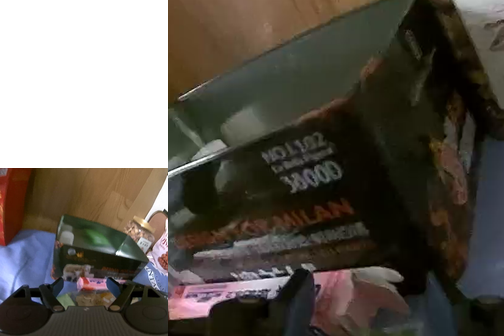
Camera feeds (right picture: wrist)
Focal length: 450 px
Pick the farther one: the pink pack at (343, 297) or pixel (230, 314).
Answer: the pink pack at (343, 297)
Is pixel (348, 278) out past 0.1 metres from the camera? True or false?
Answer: true
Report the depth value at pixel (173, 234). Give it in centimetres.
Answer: 19.8 centimetres
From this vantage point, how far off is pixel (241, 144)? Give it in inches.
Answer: 5.9 inches
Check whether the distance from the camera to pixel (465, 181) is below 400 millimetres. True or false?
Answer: true
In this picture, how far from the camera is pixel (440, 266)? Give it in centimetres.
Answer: 15.3 centimetres
